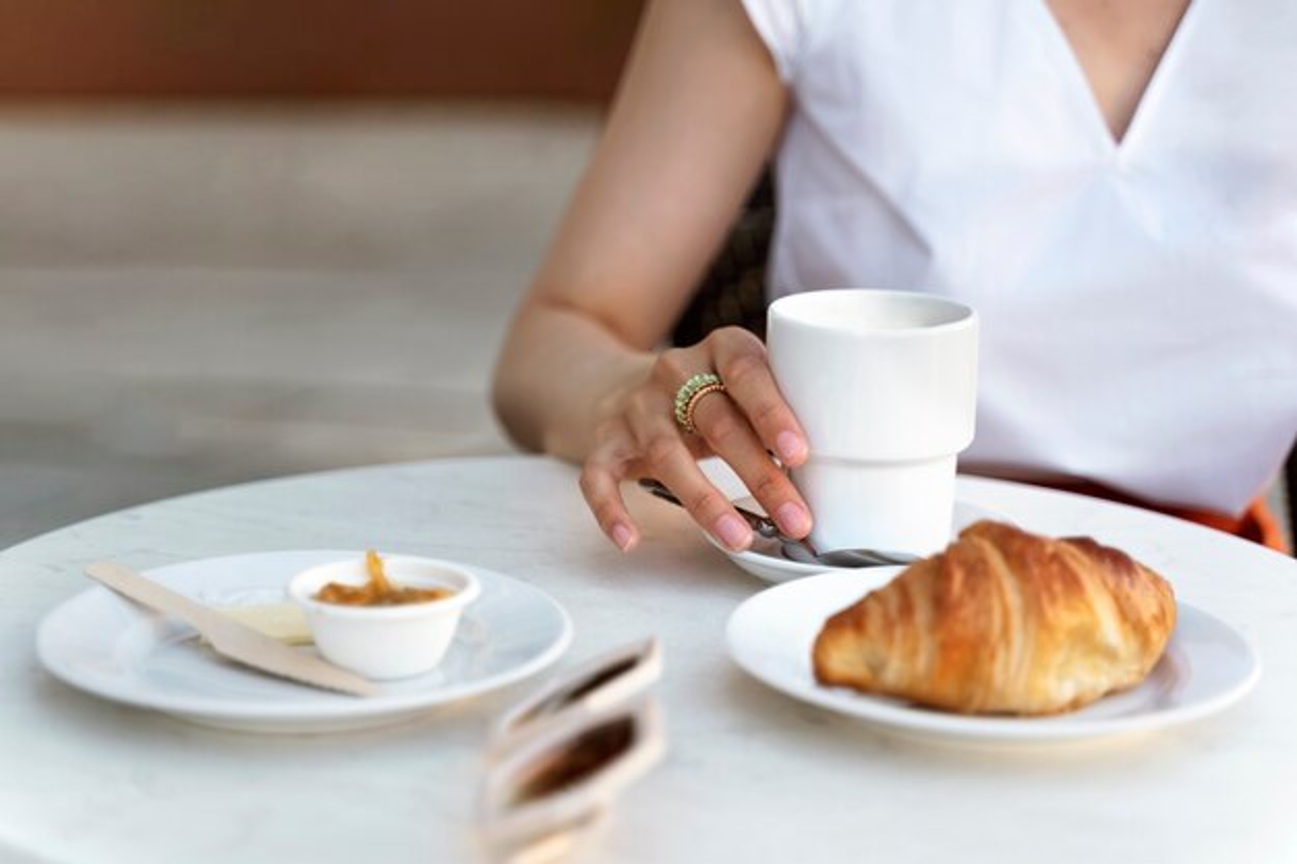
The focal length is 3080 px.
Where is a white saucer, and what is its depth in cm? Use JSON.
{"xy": [274, 703], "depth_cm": 102.2}
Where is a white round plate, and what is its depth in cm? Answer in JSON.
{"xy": [1150, 705], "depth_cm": 105.1}
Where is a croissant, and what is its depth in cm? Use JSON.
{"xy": [1001, 626], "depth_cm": 101.7}
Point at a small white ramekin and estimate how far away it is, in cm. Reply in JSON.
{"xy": [386, 624], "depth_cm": 104.2}
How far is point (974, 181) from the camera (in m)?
1.587
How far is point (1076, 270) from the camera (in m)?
1.573
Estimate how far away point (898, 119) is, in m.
1.603
